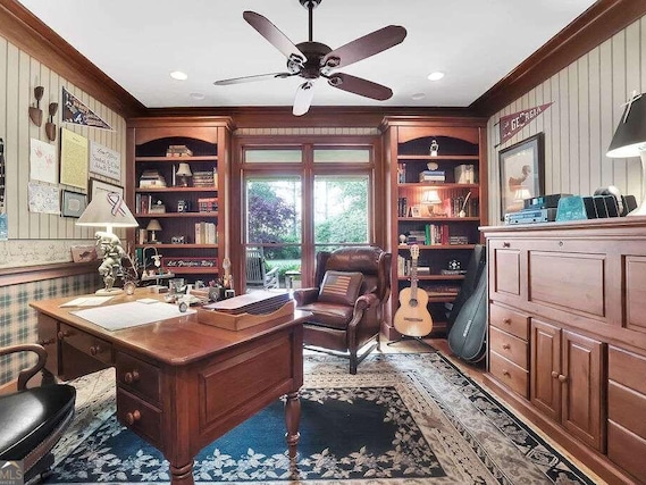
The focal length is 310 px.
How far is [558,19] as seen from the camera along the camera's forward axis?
2.19 m

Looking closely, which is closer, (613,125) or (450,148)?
(613,125)

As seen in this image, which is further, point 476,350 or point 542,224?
point 476,350

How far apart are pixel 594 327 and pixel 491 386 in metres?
1.02

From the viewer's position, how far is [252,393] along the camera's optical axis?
1.15m

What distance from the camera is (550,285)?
176 centimetres

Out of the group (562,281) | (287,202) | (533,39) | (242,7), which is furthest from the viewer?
(287,202)

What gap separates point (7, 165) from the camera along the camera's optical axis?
2.03 metres

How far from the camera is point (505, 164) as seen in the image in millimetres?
3282

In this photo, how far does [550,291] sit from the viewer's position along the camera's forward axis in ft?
5.76

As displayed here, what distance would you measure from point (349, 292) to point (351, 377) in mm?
733

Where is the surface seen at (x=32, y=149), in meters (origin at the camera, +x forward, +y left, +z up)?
(2.22, 2.16, 0.69)

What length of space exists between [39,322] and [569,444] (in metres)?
2.82

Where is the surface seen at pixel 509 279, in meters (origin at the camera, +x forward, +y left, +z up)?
(2.07, -1.23, -0.25)

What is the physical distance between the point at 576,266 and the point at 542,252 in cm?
22

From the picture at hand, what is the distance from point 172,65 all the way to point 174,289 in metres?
2.03

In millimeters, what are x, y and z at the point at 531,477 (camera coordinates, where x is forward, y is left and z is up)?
(1451, -960, -1084)

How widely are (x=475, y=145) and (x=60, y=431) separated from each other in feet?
14.1

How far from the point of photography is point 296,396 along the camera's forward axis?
4.60ft

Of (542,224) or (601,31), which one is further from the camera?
(601,31)

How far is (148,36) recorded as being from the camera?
7.42ft

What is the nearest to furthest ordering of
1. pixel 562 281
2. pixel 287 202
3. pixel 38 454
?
pixel 38 454 → pixel 562 281 → pixel 287 202

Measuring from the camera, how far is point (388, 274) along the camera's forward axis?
9.75 feet
